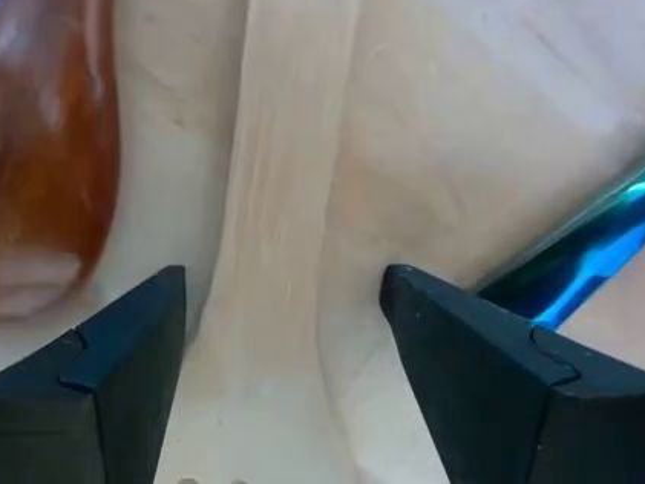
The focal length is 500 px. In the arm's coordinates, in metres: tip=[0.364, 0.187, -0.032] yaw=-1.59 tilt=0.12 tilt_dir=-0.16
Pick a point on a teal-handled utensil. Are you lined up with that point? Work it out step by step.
Teal-handled utensil: pixel (624, 216)
Where the gripper would land: (301, 289)
Gap right in the picture ≈ 0.055 m
Gap up in the picture ≈ 0.021 m
Picture right, in the arm's axes = (cos(yaw), sin(yaw)) = (cos(-1.59), sin(-1.59)) = (-0.019, -1.000)
Picture up, in the arm's axes = (-sin(yaw), cos(yaw)) = (1.000, -0.019)
Move = gap right * picture right + gap up * picture up = 0.055 * (-0.019, -1.000) + 0.021 * (1.000, -0.019) = (0.020, -0.055) m
New position = tip + move = (0.364, 0.187) + (0.020, -0.055) = (0.384, 0.132) m
Length of the move = sqrt(0.020^2 + (-0.055)^2) = 0.059 m
Lined up (within 0.02 m)? 0.059 >= 0.02, so no
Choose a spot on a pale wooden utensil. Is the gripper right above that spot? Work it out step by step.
Pale wooden utensil: pixel (285, 163)
Where the gripper would land: (301, 289)
Gap right in the picture ≈ -0.005 m
Gap up in the picture ≈ 0.028 m
Picture right, in the arm's axes = (cos(yaw), sin(yaw)) = (cos(-1.59), sin(-1.59)) = (-0.019, -1.000)
Picture up, in the arm's axes = (-sin(yaw), cos(yaw)) = (1.000, -0.019)
Move = gap right * picture right + gap up * picture up = -0.005 * (-0.019, -1.000) + 0.028 * (1.000, -0.019) = (0.028, 0.004) m
New position = tip + move = (0.364, 0.187) + (0.028, 0.004) = (0.392, 0.191) m
Length of the move = sqrt(0.028^2 + 0.004^2) = 0.028 m
Lined up (within 0.02 m)? 0.028 >= 0.02, so no
